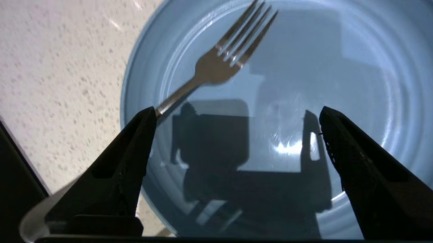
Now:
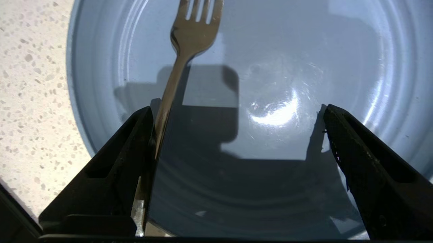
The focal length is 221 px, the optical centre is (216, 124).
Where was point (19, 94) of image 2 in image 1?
[75, 122]
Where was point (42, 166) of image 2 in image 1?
hidden
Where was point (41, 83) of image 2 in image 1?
[92, 113]
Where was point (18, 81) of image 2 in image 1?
[75, 111]
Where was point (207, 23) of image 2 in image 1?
[232, 67]
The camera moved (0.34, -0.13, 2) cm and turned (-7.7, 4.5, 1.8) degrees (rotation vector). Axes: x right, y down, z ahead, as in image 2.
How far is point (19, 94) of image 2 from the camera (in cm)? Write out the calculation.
In image 1: (75, 122)
Lens distortion: small
Without the rotation = (75, 122) rotated by (7.7, -4.5, -1.8) degrees = (47, 96)
Disparity in x = 47 - 19 = 28 px
Pixels from centre = 47 - 216 = -169 px
Depth = (focal length · move right - pixels from centre · move ahead) / disparity = (221 · 0.34 - (-169) · 2) / 28 = (75.14 - (-338)) / 28 = 413.14 / 28 = 14.8 cm
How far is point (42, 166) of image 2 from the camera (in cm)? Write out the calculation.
In image 1: hidden, so can't triangulate
Depth ≈ 15.0 cm
